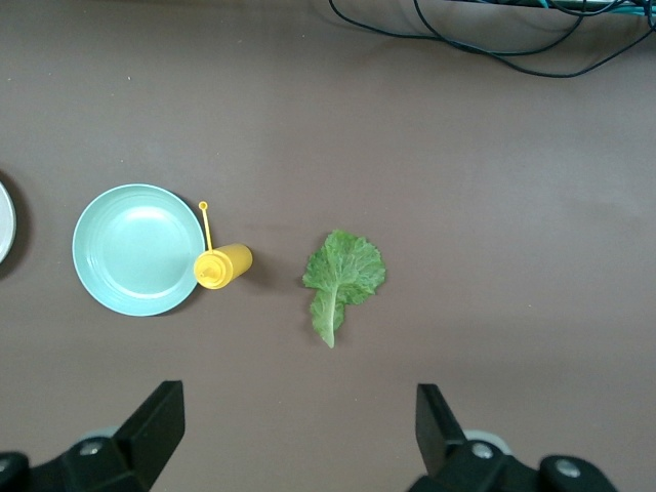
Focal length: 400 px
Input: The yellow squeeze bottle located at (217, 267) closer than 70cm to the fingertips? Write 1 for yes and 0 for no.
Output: 1
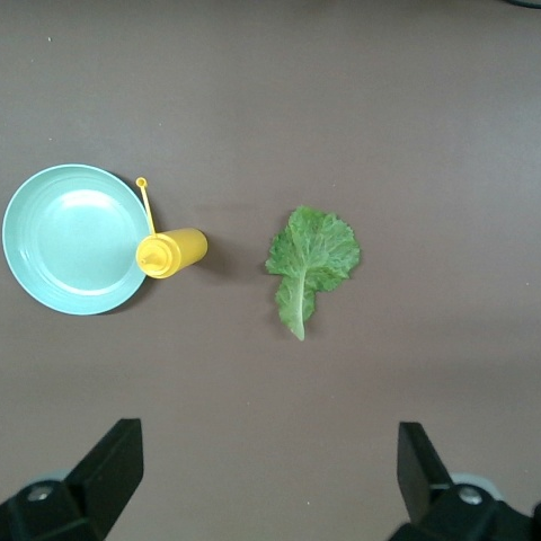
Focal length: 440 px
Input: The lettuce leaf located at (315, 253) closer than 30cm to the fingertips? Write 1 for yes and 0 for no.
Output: 0
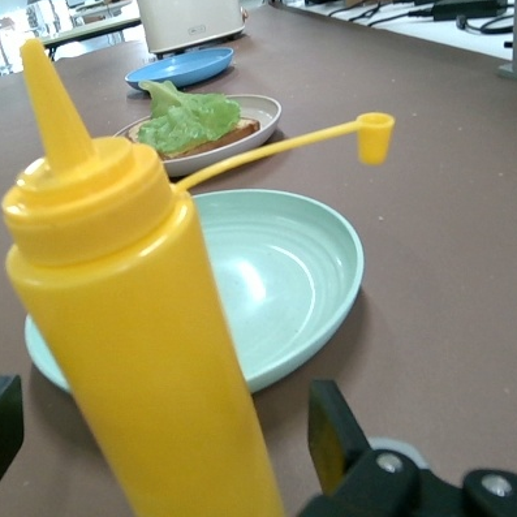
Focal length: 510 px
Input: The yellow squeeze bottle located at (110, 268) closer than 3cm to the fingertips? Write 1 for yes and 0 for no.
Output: 0
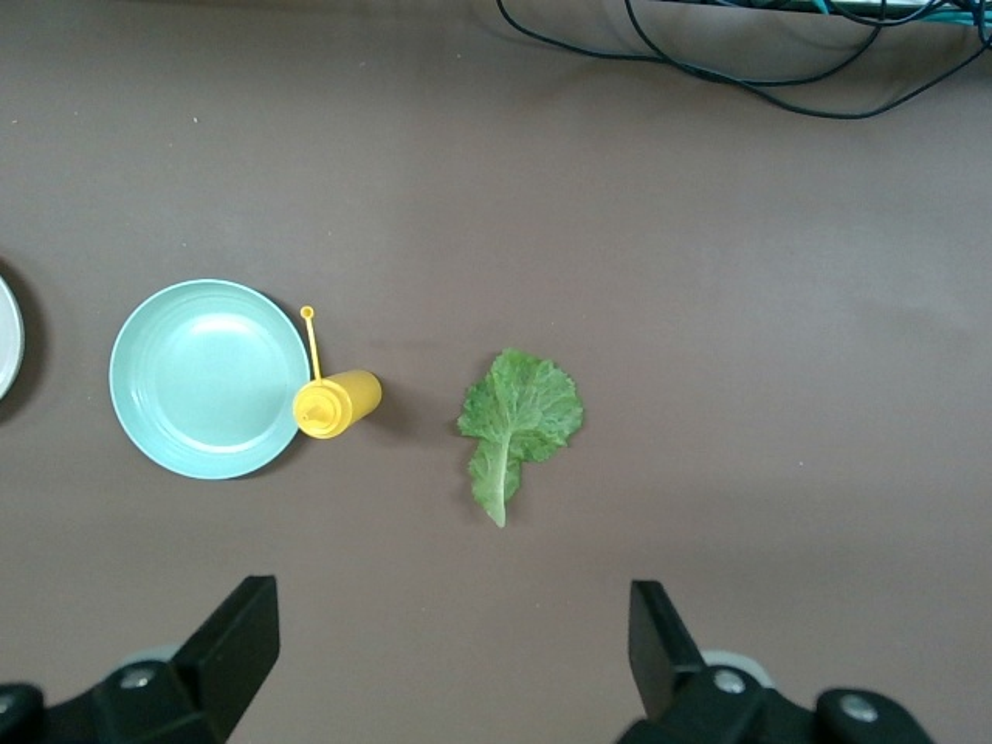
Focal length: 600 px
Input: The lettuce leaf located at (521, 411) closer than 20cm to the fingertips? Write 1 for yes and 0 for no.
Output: 0
